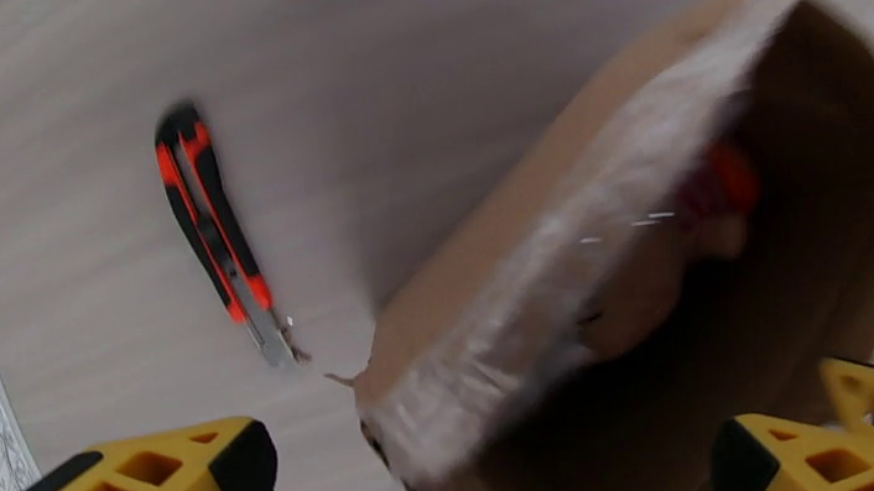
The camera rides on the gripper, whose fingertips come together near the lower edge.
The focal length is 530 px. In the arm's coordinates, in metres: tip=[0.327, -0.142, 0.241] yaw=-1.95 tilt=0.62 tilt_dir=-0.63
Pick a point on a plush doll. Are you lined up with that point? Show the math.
Plush doll: at (706, 220)
Going straight down, the gripper lands at: (477, 434)
Offset right in the image ≈ 0.150 m
Offset up in the image ≈ 0.062 m
Image right, in the arm's axes = (cos(yaw), sin(yaw)) = (cos(-1.95), sin(-1.95)) = (-0.370, -0.929)
Image up, in the arm's axes = (-sin(yaw), cos(yaw)) = (0.929, -0.370)
Move = offset right · image right + offset up · image up = 0.150 · (-0.370, -0.929) + 0.062 · (0.929, -0.370) = (0.002, -0.162) m
Target = tip + move = (0.327, -0.142) + (0.002, -0.162) = (0.329, -0.304) m
Length of the move = √(0.002² + (-0.162)²) = 0.162 m
Lined up (within 0.02 m)? 0.162 ≥ 0.02, so no
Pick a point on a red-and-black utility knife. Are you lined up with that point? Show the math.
Red-and-black utility knife: at (183, 145)
Going straight down, the gripper lands at: (477, 434)
Offset right in the image ≈ -0.157 m
Offset up in the image ≈ 0.111 m
Image right, in the arm's axes = (cos(yaw), sin(yaw)) = (cos(-1.95), sin(-1.95)) = (-0.370, -0.929)
Image up, in the arm's axes = (-sin(yaw), cos(yaw)) = (0.929, -0.370)
Move = offset right · image right + offset up · image up = -0.157 · (-0.370, -0.929) + 0.111 · (0.929, -0.370) = (0.161, 0.105) m
Target = tip + move = (0.327, -0.142) + (0.161, 0.105) = (0.488, -0.037) m
Length of the move = √(0.161² + 0.105²) = 0.192 m
Lined up (within 0.02 m)? 0.192 ≥ 0.02, so no
